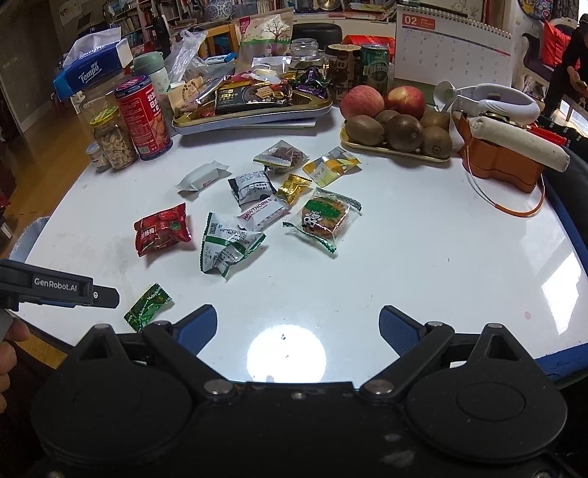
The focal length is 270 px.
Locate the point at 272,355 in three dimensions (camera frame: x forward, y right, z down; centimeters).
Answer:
(23.7, -2.6, 10.6)

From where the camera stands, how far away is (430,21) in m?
0.350

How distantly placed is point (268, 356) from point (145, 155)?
17.45 inches

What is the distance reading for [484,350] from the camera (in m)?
0.065

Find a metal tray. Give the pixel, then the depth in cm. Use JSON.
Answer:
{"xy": [254, 118], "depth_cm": 43.9}

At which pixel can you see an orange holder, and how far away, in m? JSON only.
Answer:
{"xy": [504, 166], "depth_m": 0.345}

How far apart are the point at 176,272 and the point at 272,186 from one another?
0.539 ft

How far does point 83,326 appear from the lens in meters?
0.254

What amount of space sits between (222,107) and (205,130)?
0.181 feet

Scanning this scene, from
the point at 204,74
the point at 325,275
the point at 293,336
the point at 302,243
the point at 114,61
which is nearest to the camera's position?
the point at 293,336

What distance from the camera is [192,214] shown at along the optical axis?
35.7 cm

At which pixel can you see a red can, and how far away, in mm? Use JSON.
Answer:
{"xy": [144, 118], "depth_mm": 399}

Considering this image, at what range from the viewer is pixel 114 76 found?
1.234 ft

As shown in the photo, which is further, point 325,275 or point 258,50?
point 258,50

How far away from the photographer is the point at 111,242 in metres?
0.338

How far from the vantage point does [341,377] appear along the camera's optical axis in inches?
8.66

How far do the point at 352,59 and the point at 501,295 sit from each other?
18.72 inches

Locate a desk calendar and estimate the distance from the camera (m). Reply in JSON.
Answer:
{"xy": [454, 52], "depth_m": 0.375}

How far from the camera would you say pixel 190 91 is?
18.58 inches

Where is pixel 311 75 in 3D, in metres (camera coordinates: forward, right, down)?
(0.495, 0.023, -0.344)

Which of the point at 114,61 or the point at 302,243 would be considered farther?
the point at 114,61
